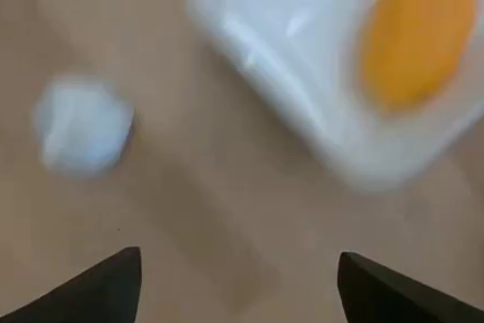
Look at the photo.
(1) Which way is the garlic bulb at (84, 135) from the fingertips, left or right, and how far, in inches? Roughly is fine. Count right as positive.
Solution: -3
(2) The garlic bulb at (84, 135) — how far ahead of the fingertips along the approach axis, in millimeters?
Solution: 117
